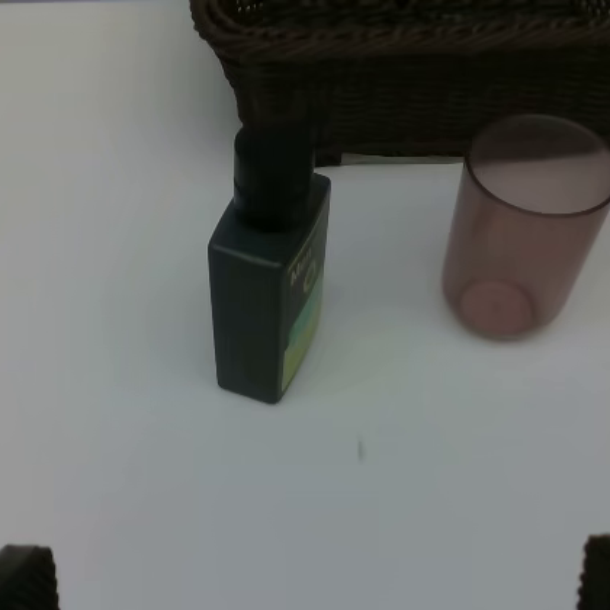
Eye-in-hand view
### To shift the view from the cup at x=529, y=227 toward the pump bottle at x=270, y=297, should the camera pan right or left?
left

### An arrow in the image starts at the pump bottle at x=270, y=297 and ends at the cup at x=529, y=227. Ignoring vertical movement, which way does it point, right or left?
right

